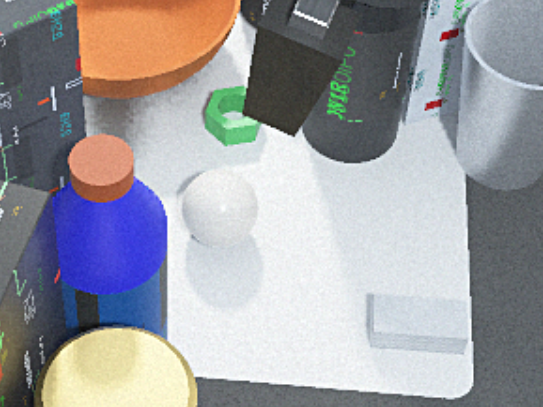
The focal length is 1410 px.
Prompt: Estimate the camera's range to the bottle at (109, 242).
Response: approximately 65.9 cm

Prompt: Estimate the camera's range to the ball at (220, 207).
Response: approximately 78.6 cm

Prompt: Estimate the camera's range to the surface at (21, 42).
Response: approximately 65.1 cm

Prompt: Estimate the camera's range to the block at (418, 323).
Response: approximately 77.7 cm

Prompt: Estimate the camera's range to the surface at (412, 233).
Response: approximately 83.3 cm

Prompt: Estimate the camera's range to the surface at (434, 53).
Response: approximately 83.4 cm

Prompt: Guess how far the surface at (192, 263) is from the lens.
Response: approximately 81.2 cm

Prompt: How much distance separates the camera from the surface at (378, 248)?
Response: approximately 82.6 cm

